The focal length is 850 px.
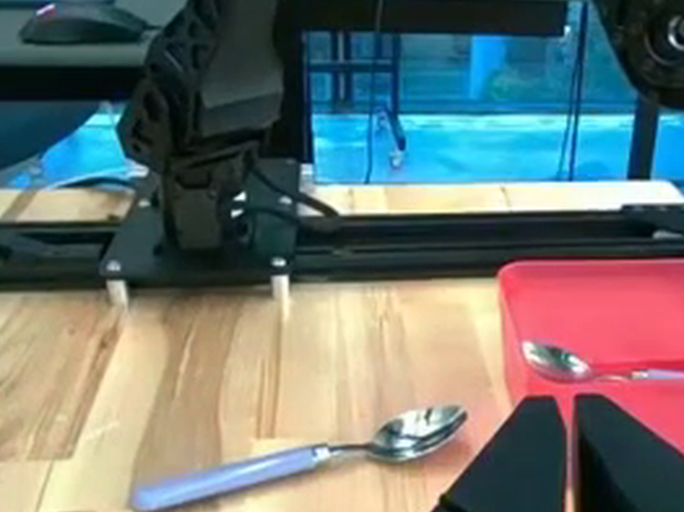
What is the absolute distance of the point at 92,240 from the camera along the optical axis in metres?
0.648

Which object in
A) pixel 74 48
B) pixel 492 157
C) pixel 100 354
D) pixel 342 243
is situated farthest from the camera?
pixel 492 157

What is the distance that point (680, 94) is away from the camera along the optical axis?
0.287m

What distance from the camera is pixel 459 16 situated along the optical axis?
94.1 centimetres

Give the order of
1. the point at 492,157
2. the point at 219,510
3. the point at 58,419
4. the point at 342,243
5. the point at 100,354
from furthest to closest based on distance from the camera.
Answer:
1. the point at 492,157
2. the point at 342,243
3. the point at 100,354
4. the point at 58,419
5. the point at 219,510

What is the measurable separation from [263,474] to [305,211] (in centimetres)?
29.3

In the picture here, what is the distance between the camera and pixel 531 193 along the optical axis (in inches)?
29.00

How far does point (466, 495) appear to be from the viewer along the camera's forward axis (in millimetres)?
74

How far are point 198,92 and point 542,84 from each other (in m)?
3.056

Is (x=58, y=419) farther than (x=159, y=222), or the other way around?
(x=159, y=222)

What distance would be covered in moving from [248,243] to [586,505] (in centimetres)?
53.5

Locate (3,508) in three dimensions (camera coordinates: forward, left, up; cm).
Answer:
(41.8, 15.4, -11.8)

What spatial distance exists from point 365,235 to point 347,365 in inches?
6.10

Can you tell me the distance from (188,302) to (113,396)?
0.108 metres

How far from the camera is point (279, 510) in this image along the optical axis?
1.326ft

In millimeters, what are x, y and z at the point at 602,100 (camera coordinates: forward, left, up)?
(3298, -1047, 631)

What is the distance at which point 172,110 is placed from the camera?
543 millimetres

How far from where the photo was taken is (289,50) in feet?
3.215

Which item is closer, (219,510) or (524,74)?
(219,510)

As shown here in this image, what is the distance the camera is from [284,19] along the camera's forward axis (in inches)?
37.71

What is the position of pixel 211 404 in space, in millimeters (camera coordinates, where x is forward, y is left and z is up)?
(484, 70, -82)

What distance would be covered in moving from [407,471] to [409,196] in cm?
35.1
